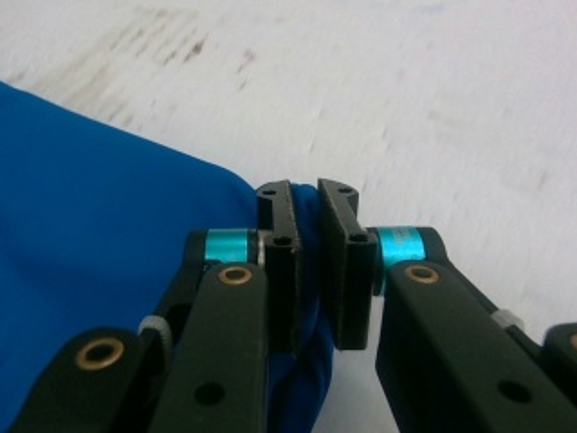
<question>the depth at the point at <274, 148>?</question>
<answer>15.8cm.</answer>
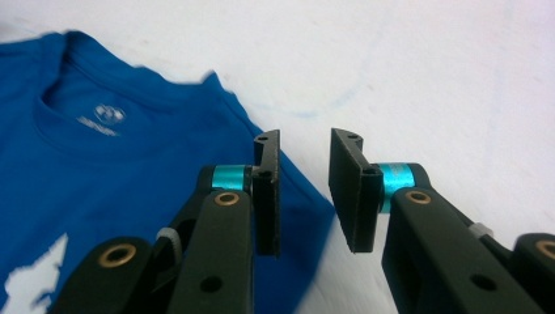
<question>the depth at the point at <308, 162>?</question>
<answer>14.1cm.</answer>
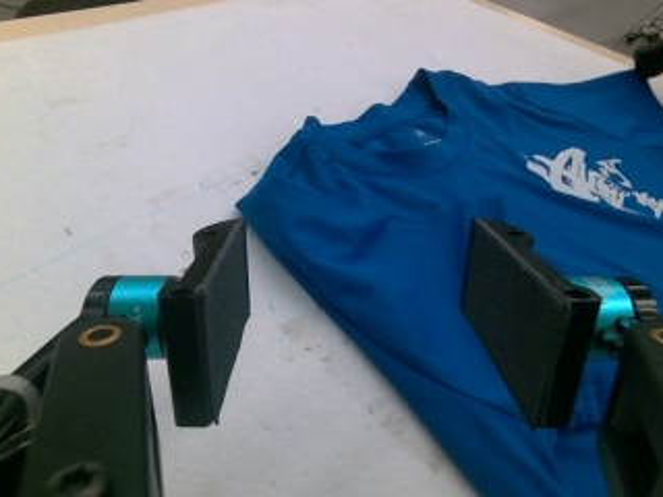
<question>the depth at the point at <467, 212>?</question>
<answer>24.5cm.</answer>
